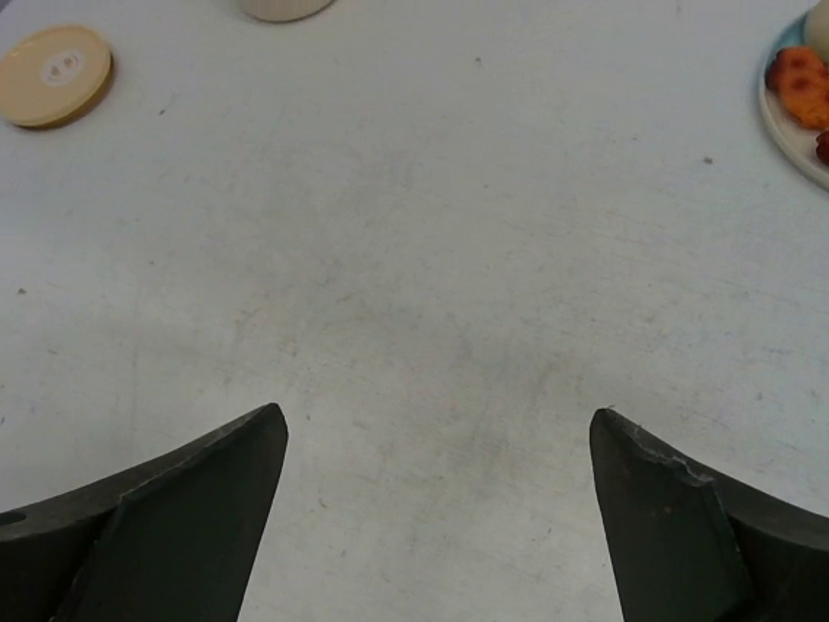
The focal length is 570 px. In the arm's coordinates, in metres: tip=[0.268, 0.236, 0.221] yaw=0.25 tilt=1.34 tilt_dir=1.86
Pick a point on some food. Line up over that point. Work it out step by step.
Food: at (804, 86)
Spot straight below the gripper: (495, 537)
Error right in the image ≈ 0.224 m
Error up in the image ≈ 0.297 m
Image right, in the arm's axes = (cos(yaw), sin(yaw)) = (cos(0.25), sin(0.25)) = (0.969, 0.247)
Image up, in the arm's axes = (-sin(yaw), cos(yaw)) = (-0.247, 0.969)
Move = error right × image right + error up × image up = 0.224 × (0.969, 0.247) + 0.297 × (-0.247, 0.969) = (0.144, 0.343) m
Goal = tip + move = (0.268, 0.236) + (0.144, 0.343) = (0.412, 0.579) m
Length of the move = √(0.144² + 0.343²) = 0.372 m
Already lined up (within 0.02 m)? 0.372 ≥ 0.02, so no
